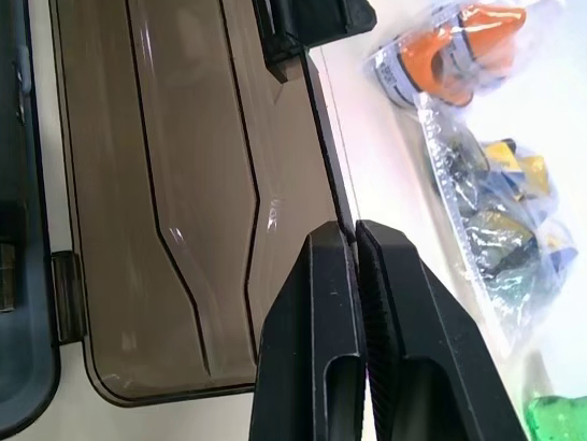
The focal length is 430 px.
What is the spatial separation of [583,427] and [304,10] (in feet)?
1.58

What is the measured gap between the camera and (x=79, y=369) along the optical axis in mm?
124

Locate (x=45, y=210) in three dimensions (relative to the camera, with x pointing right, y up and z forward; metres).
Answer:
(-0.078, 0.003, 0.131)

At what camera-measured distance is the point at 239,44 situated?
0.12 m

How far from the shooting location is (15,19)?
14.0 centimetres

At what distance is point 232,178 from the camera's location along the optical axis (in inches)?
4.67

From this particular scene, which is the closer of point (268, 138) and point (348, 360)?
point (348, 360)

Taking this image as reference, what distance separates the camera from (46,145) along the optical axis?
0.14 m

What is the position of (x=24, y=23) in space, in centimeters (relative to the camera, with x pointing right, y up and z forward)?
(-9.3, 6.8, 14.1)

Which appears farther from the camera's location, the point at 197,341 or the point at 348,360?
the point at 197,341

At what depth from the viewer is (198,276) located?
0.394 feet

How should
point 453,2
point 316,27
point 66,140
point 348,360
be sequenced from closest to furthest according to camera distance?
point 348,360 < point 316,27 < point 66,140 < point 453,2

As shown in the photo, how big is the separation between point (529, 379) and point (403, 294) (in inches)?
20.46

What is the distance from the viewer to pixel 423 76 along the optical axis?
16.83 inches

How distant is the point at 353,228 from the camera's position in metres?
0.10

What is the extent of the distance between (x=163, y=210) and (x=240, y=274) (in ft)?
0.10

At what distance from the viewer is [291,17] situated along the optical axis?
0.11m

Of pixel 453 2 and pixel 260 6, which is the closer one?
pixel 260 6

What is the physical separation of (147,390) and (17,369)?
0.120 ft

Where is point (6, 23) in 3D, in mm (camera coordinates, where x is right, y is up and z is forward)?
(-97, 67, 139)

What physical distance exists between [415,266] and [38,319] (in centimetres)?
11.0

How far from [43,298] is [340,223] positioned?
92 mm

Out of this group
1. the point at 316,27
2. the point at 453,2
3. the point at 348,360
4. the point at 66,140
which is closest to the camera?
the point at 348,360
